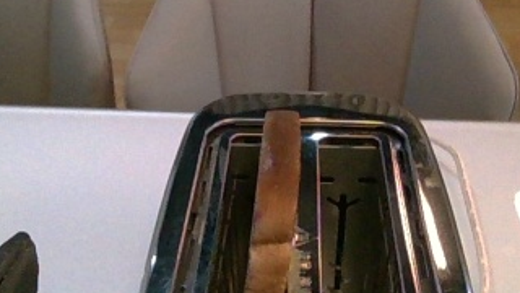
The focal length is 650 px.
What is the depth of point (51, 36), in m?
0.932
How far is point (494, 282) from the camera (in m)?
0.548
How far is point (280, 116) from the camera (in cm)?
34.0
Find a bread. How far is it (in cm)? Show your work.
Position in the image: (275, 209)
Opposite edges: (254, 216), (296, 221)
Size in the image = √((296 − 254)² + (221 − 216)²) = 42 px
Actual size ≈ 2.0 cm
Distance from the camera = focal length × actual size / size in the image = 650 × 2.0 / 42 = 31.0 cm
